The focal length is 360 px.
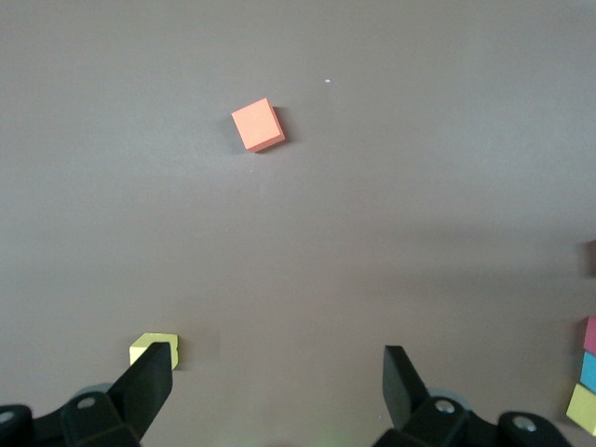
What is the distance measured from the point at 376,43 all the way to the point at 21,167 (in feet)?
2.189

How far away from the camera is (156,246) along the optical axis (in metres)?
0.659

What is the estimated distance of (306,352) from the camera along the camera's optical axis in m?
0.667

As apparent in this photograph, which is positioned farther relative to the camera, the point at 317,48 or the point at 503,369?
the point at 503,369

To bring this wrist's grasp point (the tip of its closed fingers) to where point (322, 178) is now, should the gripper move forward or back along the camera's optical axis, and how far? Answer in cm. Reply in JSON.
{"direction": "forward", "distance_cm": 45.7}

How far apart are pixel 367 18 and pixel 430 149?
9.35 inches

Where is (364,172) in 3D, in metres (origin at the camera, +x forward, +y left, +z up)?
(0.616, -0.108, 0.093)

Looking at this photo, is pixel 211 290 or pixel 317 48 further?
pixel 211 290

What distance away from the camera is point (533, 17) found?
0.566 meters

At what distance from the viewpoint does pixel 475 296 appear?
0.632 metres

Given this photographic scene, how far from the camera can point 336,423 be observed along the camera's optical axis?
26.85 inches

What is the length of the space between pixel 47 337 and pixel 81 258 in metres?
0.179

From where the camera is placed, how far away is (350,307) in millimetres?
649

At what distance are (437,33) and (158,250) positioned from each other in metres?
0.604

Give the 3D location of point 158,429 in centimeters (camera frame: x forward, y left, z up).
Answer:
(70.9, 28.2, -40.1)

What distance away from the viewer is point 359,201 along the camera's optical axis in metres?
0.623

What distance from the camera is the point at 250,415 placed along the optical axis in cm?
69.2

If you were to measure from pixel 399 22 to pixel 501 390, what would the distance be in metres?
0.666

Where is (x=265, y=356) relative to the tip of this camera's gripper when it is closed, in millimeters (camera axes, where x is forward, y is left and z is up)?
(509, 55, -178)

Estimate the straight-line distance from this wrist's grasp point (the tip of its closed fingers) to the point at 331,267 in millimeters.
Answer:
482

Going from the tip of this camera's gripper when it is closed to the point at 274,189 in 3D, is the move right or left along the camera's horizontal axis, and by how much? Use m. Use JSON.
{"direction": "left", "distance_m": 0.036}

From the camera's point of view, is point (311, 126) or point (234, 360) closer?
point (311, 126)

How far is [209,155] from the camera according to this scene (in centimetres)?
63.0

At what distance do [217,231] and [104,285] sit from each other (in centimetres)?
24.5

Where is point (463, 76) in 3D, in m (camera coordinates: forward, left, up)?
(0.585, -0.265, 0.246)
